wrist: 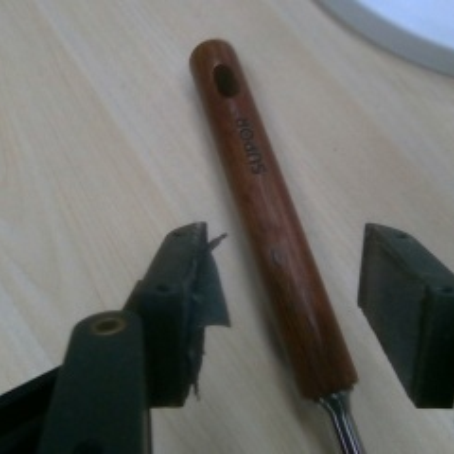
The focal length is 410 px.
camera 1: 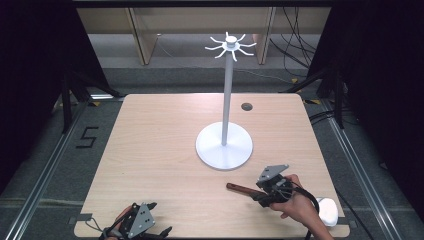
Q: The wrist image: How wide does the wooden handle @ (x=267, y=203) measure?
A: ~16mm
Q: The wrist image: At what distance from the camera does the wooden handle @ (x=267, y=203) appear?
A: ~130mm
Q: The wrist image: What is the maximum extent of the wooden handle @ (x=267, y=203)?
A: ~123mm
